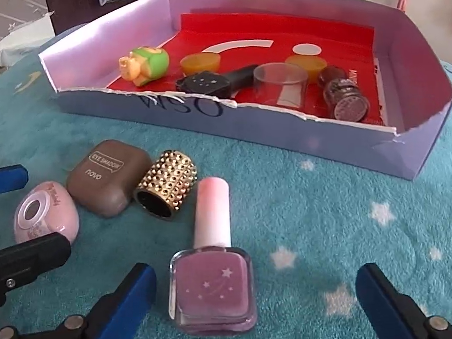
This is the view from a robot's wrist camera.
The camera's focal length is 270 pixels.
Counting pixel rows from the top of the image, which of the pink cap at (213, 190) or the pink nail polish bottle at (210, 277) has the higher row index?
the pink nail polish bottle

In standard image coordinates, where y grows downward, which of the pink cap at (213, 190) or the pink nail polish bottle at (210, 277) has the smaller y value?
the pink cap

